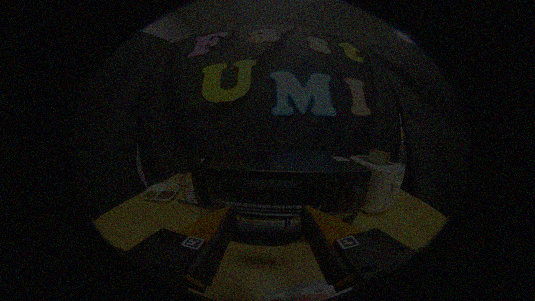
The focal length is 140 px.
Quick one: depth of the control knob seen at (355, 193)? 7.8 inches
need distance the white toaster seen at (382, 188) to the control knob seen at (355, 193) 6.7 inches
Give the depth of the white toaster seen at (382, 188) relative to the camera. 10.6 inches
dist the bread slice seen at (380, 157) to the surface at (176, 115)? 41.5 inches
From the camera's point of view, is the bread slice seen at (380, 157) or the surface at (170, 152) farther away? the surface at (170, 152)
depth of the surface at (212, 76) 25.5 inches
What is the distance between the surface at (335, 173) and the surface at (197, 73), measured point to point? 38.7 inches
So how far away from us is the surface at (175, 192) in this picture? 15.6 inches
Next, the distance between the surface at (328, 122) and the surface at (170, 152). 38.7 inches
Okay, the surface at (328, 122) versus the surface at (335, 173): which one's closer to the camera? the surface at (335, 173)
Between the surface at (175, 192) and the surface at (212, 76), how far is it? 29.6 inches
